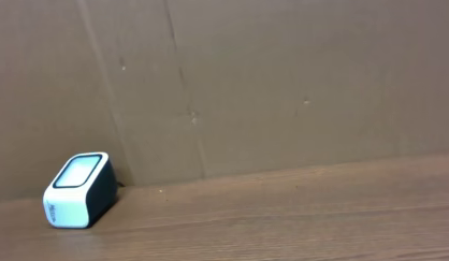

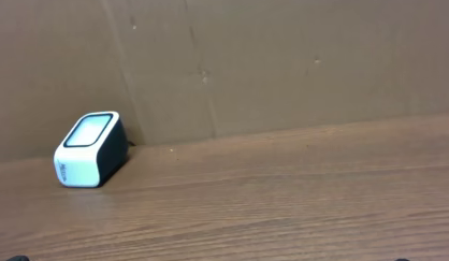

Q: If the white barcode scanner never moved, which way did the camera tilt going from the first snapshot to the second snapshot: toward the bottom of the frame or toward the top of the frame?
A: Toward the bottom of the frame
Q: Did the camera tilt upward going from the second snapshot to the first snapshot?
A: Yes
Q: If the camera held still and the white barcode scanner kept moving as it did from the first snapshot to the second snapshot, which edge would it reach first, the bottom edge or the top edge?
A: The top edge
